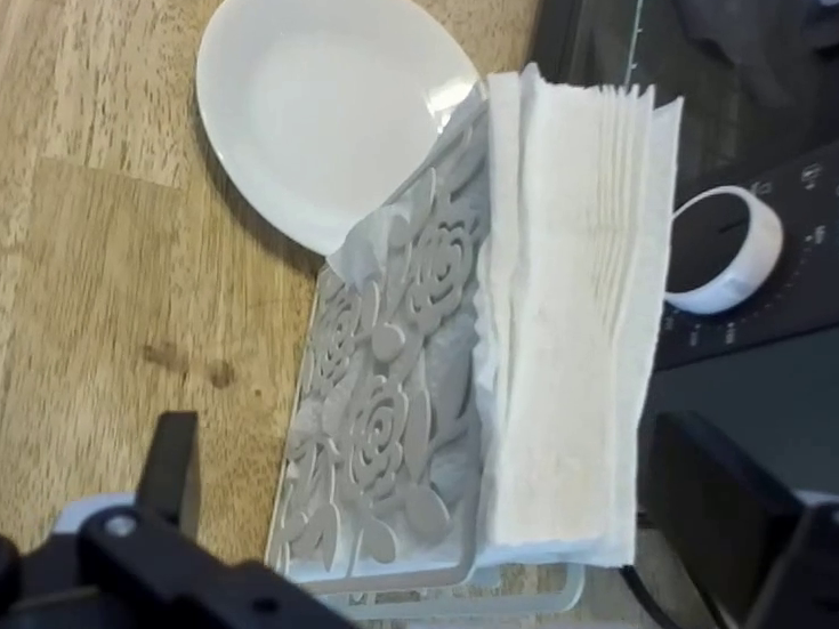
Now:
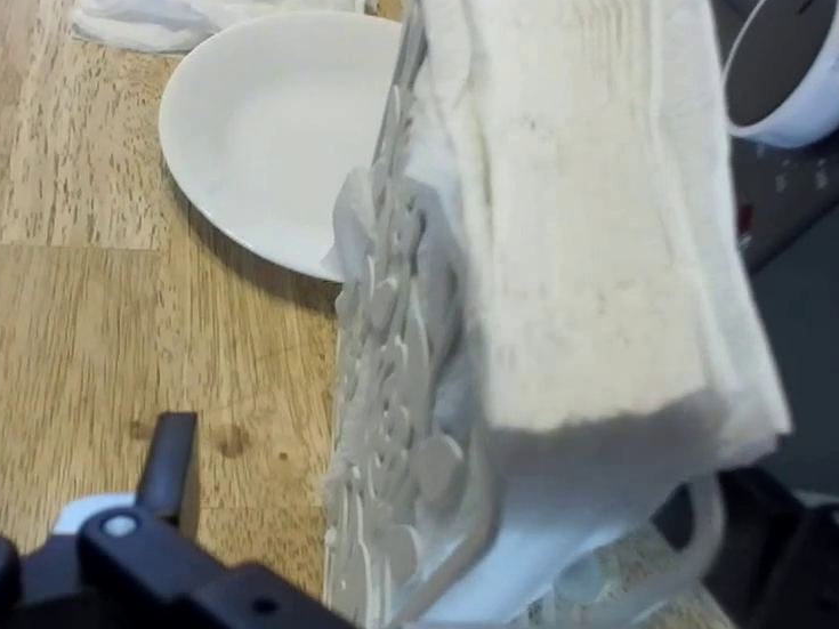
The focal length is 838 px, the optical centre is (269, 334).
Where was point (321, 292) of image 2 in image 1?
[305, 256]
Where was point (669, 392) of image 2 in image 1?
[581, 532]
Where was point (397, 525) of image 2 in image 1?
[377, 519]
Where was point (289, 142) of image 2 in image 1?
[300, 102]
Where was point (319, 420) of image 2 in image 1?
[288, 367]
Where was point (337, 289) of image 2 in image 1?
[320, 260]
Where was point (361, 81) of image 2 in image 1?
[369, 51]
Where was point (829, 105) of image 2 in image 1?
[717, 302]
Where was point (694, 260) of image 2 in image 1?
[614, 447]
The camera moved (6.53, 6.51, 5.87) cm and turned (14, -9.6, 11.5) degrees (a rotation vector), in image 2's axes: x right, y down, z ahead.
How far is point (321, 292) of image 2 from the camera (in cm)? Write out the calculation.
Same point in image 1: (305, 256)
Lens distortion: small
With the camera's turn undone = (305, 256) rotated by (-14, 9.6, -11.5) degrees = (453, 441)
Parallax in y = 441 − 292 = 149 px
Pixels from centre = 441 − 334 = 107 px
Depth = (focal length × move down − pixels from centre × move ahead) / parallax = (838 × 6.51 − 107 × 5.87) / 149 = (5455.38 − 628.09) / 149 = 4827.29 / 149 = 32.4 cm
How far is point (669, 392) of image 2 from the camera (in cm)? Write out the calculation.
Same point in image 1: (581, 532)
Lens distortion: small
With the camera's turn undone = (581, 532) rotated by (-14, 9.6, -11.5) degrees = (854, 698)
Parallax in y = 698 − 392 = 306 px
Pixels from centre = 698 − 334 = 364 px
Depth = (focal length × move down − pixels from centre × move ahead) / parallax = (838 × 6.51 − 364 × 5.87) / 306 = (5455.38 − 2136.68) / 306 = 3318.7 / 306 = 10.8 cm
